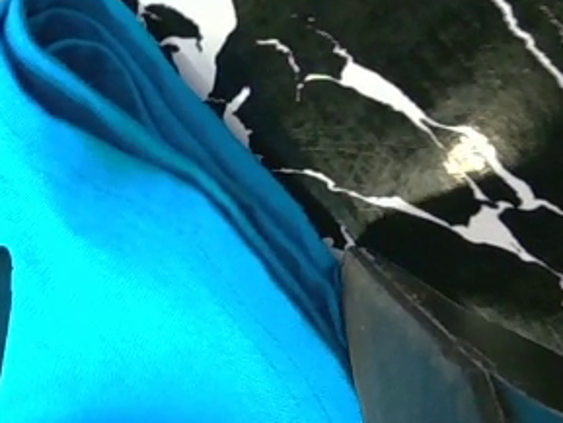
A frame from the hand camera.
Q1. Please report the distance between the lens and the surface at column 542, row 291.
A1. Depth: 5.4 inches.

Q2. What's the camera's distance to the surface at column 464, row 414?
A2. Somewhere near 3.6 inches.

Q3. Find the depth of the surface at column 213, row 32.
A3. It's about 5.9 inches away.

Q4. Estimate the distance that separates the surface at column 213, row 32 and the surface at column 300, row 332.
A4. The distance is about 2.4 inches.

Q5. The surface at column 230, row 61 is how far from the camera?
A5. I'd say 5.9 inches.

